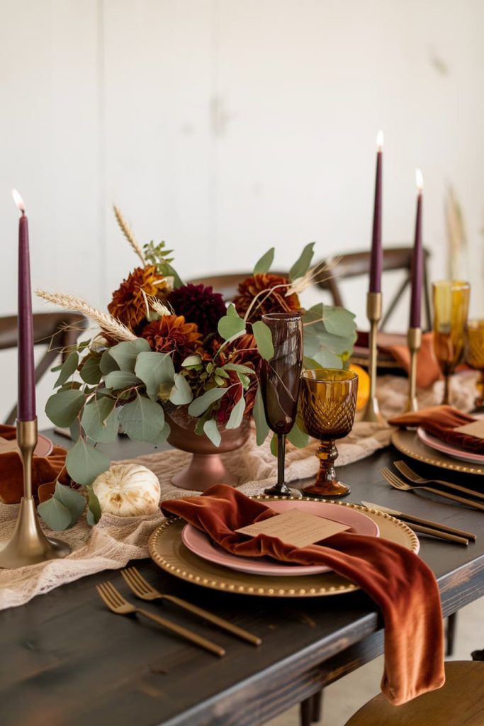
Which object, the amber champagne flute near (282, 386) or the folded velvet napkin near (356, 565), has more distance to the camera? -> the amber champagne flute
Which object, the gold beaded charger plate near (252, 583) or the spot at pixel (471, 451), has more distance to the camera? -> the spot at pixel (471, 451)
Which object, the spot at pixel (159, 297) or the spot at pixel (170, 538), has more distance to the camera? -> the spot at pixel (159, 297)
